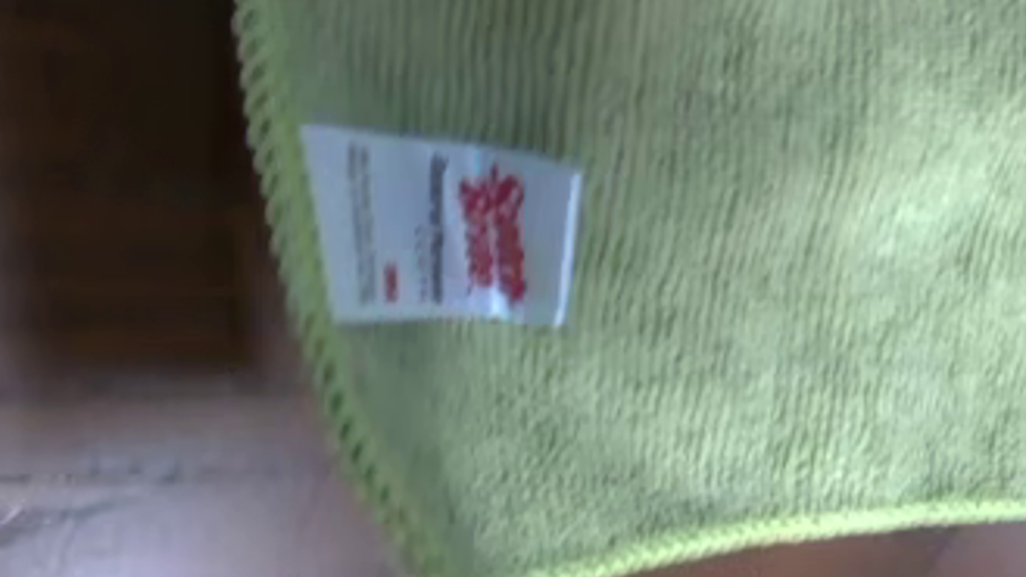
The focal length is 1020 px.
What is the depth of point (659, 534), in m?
0.147
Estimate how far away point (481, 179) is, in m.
0.125
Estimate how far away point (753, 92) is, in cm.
13.5
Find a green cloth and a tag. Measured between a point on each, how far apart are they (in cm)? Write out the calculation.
Green cloth: at (983, 51), depth ≈ 14.1 cm
Tag: at (450, 213), depth ≈ 12.5 cm
Gap in the image plane ≈ 7.8 cm
Depth gap = 14.1 - 12.5 = 1.6 cm
Total distance = √(gap in the image plane² + depth gap²) = √(7.8² + 1.6²) = 8.0 cm
